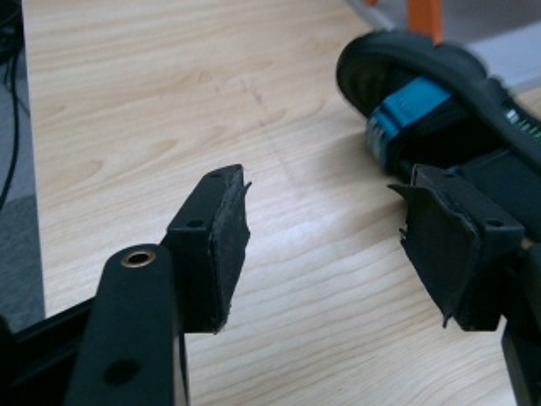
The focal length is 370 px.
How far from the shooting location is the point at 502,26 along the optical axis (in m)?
0.323

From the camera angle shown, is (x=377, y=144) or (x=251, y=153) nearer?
(x=377, y=144)

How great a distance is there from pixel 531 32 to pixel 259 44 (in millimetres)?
252

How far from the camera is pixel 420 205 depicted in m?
0.097

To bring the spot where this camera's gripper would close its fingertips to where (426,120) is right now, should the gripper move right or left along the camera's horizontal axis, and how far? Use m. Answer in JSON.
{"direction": "right", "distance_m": 0.070}

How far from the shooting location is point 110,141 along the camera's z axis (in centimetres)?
26.5

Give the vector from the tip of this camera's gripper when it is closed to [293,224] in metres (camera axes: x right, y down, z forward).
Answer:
(0.000, 0.018, 0.120)

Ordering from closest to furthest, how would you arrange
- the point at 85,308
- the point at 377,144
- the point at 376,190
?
the point at 85,308 < the point at 377,144 < the point at 376,190

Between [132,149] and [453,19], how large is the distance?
30.7cm

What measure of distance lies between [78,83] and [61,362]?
283 millimetres

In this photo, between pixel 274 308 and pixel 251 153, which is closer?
pixel 274 308

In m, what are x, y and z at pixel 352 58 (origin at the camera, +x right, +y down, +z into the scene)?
(0.048, -0.085, 0.211)

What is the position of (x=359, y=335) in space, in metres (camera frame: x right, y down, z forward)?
(0.047, 0.070, 0.190)

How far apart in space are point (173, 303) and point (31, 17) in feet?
1.274

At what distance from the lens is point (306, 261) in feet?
0.701

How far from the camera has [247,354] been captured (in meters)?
0.187

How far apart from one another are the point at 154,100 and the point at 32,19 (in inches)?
6.31

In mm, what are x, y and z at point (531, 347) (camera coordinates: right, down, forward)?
(50, 28, 66)

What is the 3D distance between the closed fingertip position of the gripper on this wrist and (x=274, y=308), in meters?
0.112

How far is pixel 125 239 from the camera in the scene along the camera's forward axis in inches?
8.81

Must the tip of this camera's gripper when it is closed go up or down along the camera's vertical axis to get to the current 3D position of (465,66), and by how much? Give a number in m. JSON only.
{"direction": "up", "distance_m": 0.066}

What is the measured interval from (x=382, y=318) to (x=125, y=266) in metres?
0.159

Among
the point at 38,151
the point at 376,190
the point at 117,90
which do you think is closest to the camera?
the point at 376,190

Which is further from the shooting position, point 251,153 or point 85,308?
point 251,153

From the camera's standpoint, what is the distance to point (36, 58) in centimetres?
31.5

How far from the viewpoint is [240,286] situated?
0.678 feet

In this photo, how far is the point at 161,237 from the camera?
0.736ft
